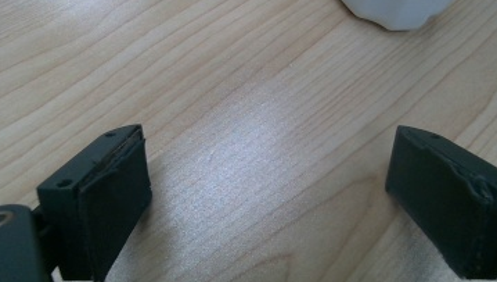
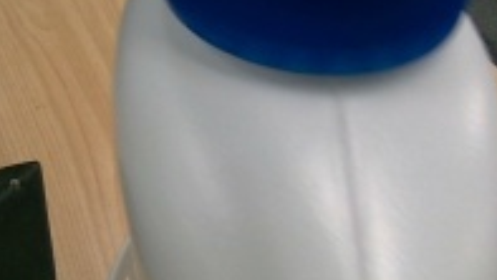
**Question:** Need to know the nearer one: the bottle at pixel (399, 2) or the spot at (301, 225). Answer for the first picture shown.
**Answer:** The spot at (301, 225).

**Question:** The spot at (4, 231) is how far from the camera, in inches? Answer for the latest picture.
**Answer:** 2.9 in.

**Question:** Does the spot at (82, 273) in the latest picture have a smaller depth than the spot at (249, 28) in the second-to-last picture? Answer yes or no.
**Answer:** No.

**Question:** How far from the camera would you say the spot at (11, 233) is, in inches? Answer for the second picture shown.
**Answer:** 3.0 in.

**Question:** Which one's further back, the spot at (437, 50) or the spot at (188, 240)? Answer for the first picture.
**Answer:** The spot at (437, 50).

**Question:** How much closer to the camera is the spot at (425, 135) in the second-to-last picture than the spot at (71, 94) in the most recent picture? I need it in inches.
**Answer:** 10.6 in.

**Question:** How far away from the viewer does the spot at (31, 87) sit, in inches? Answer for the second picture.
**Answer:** 13.9 in.

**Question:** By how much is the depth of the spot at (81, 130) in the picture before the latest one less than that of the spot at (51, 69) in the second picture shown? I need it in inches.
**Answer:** 10.0 in.

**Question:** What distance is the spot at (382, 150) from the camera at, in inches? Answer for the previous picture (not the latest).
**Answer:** 4.3 in.

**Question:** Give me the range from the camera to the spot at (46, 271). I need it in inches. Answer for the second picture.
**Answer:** 3.4 in.

